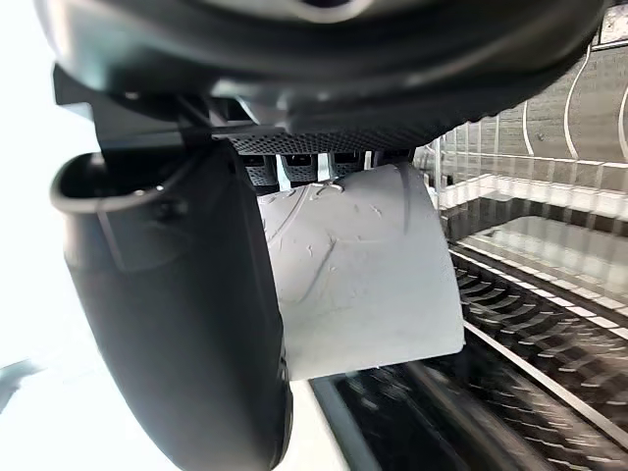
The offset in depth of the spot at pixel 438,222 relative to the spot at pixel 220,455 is 2.4 cm.
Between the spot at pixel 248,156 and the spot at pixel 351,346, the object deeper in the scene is the spot at pixel 248,156.
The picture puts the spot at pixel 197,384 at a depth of 5.0 cm.
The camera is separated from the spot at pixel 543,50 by 4.1 cm.
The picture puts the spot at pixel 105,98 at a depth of 4.3 cm.
